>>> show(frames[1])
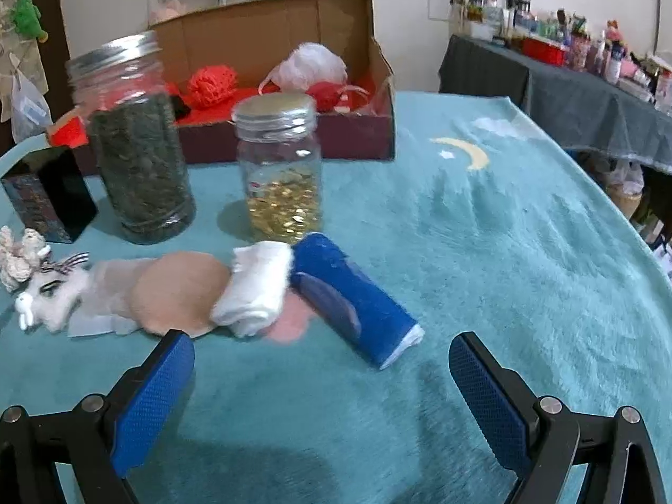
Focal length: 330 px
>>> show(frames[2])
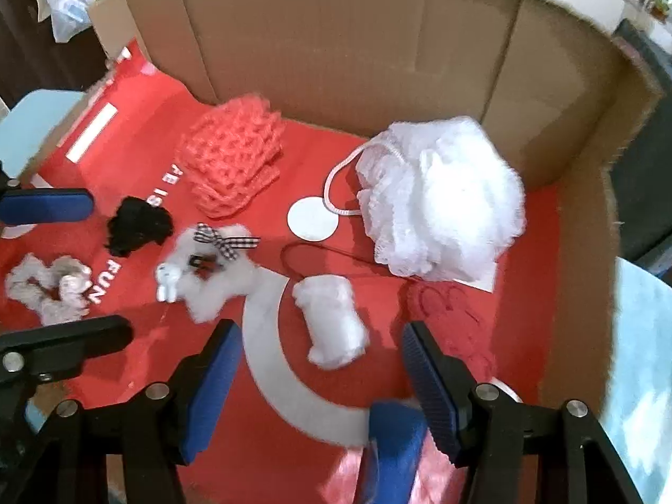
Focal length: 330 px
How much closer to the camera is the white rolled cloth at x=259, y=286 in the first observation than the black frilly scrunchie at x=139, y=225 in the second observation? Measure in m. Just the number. 0.045
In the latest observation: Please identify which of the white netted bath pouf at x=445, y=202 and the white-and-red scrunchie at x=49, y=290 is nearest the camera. white netted bath pouf
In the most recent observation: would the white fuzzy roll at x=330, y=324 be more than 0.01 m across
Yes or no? Yes.
